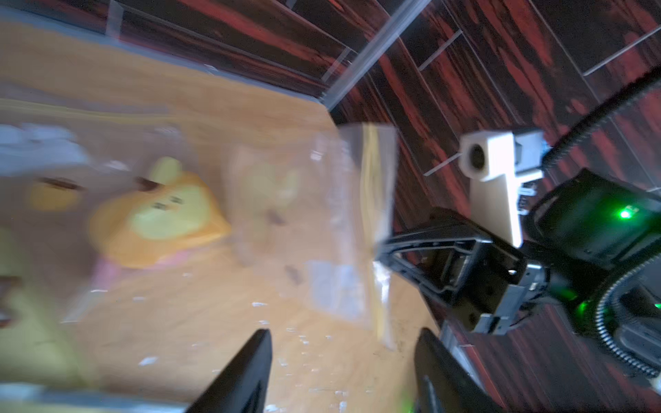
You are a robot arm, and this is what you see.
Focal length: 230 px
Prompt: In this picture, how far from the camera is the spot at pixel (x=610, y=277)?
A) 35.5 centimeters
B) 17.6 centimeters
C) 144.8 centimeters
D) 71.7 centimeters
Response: B

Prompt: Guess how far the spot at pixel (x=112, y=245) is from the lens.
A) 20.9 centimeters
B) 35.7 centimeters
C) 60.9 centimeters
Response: A

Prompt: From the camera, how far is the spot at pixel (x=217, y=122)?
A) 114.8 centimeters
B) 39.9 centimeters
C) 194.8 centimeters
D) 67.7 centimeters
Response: B

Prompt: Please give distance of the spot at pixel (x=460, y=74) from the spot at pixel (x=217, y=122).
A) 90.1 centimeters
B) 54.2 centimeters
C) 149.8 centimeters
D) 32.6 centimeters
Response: B

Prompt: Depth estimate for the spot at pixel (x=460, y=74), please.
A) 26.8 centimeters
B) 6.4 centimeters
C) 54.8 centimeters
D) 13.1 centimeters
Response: C

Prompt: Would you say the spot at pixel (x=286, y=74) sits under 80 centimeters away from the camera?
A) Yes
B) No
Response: A

